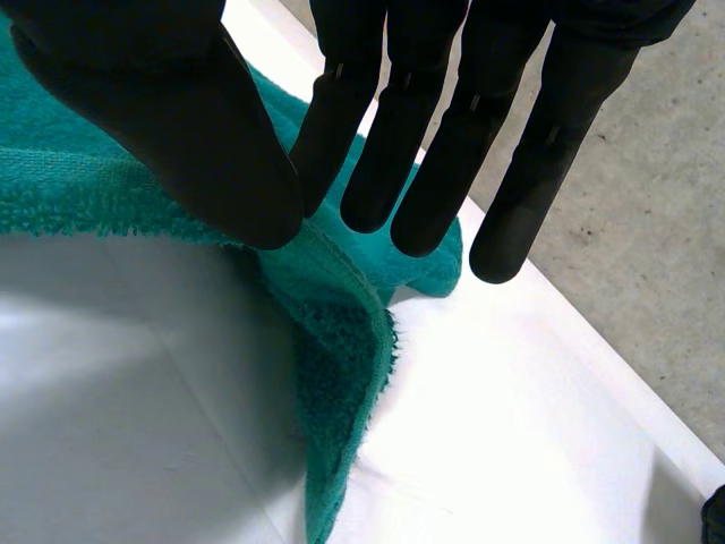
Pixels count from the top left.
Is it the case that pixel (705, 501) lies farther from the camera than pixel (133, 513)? Yes
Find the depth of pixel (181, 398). 14.1 cm
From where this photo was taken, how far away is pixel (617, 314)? 55.8 cm
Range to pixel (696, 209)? 50.4 cm
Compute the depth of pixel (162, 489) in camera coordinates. 11.9 cm
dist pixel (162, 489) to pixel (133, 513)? 0.9 cm
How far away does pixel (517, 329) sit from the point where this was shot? 36.9 cm
